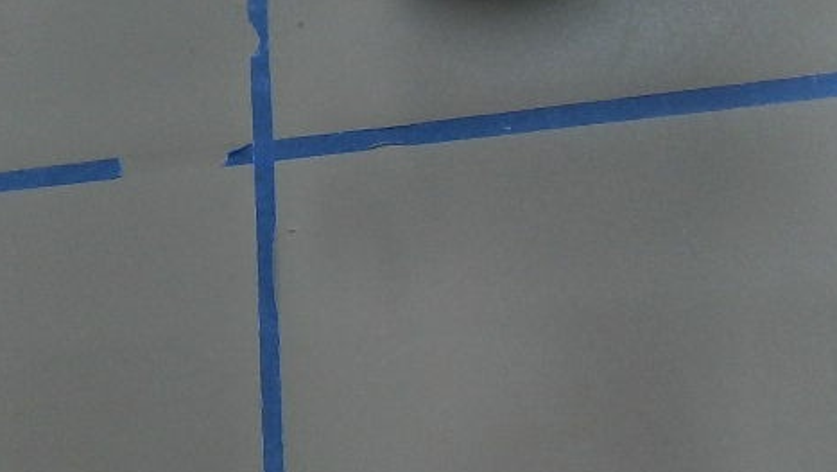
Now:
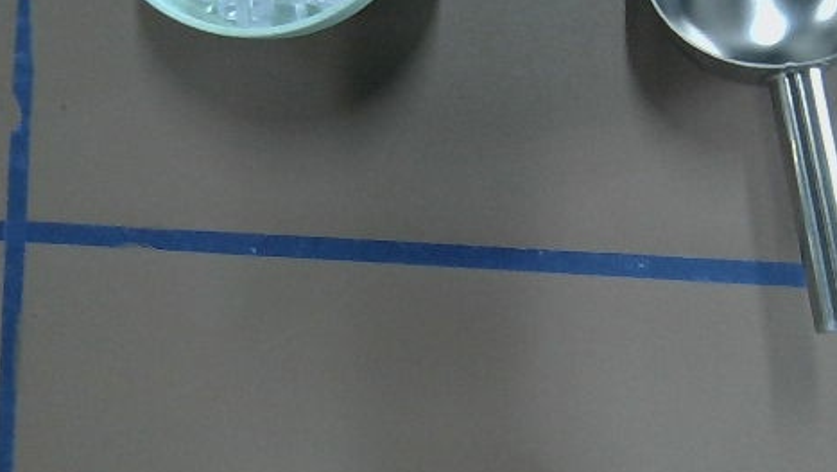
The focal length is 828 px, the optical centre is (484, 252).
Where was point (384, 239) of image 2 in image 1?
[642, 94]
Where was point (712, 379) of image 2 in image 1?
out of view
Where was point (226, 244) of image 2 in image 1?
[478, 128]
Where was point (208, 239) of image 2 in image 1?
[459, 125]
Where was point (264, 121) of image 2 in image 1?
[502, 1]
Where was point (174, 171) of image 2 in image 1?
[417, 65]
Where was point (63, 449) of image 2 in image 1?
[333, 362]
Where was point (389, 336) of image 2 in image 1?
[663, 191]
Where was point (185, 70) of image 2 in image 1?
out of view
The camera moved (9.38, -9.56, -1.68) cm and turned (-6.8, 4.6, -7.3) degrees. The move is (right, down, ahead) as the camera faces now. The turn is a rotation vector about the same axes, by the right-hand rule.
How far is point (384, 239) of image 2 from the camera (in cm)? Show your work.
Same point in image 1: (642, 94)
Lens distortion: small
With the camera's turn undone = (642, 94) rotated by (6.8, -4.6, 7.3) degrees = (603, 10)
Shift in y = 10 - 239 = -229 px
Pixels from centre = 10 - 252 = -242 px
Depth = (focal length * move down - pixels from centre * move ahead) / shift = (828 * (-9.56) - (-242) * (-1.68)) / (-229) = (-7915.68 - 406.56) / (-229) = -8322.24 / (-229) = 36.3 cm
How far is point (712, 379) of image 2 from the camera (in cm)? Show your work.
Same point in image 1: out of view, so can't triangulate
Estimated depth ~ 34.8 cm
